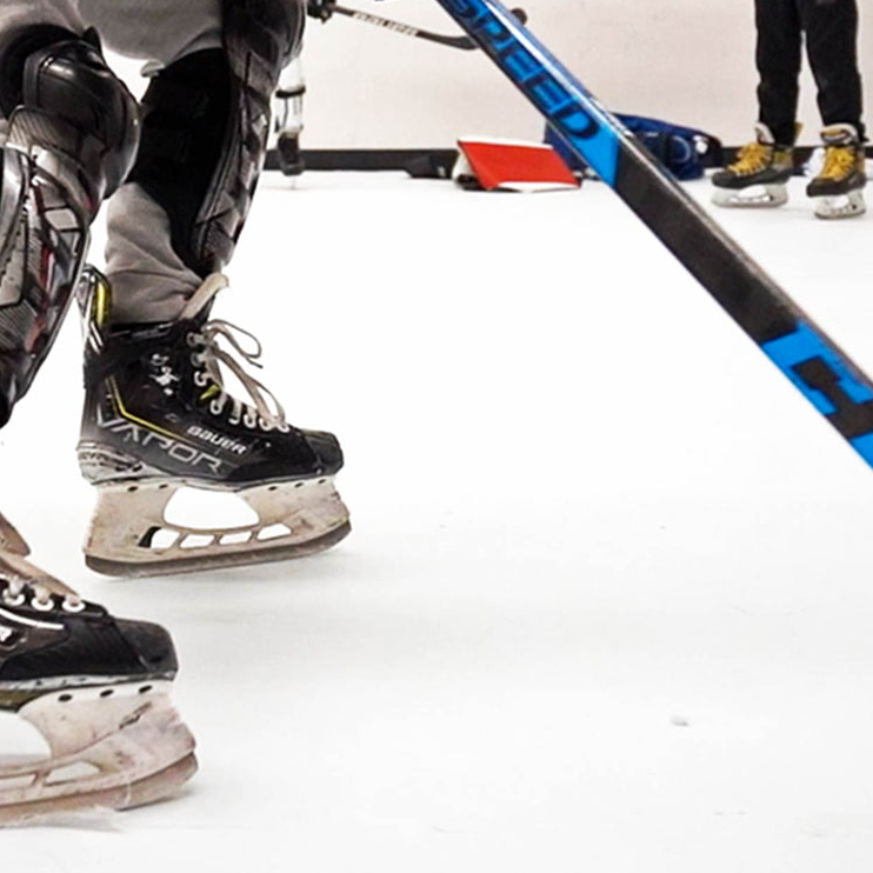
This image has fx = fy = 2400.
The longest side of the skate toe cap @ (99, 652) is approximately 0.12 metres.
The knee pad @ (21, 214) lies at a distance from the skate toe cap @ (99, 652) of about 0.33 metres.
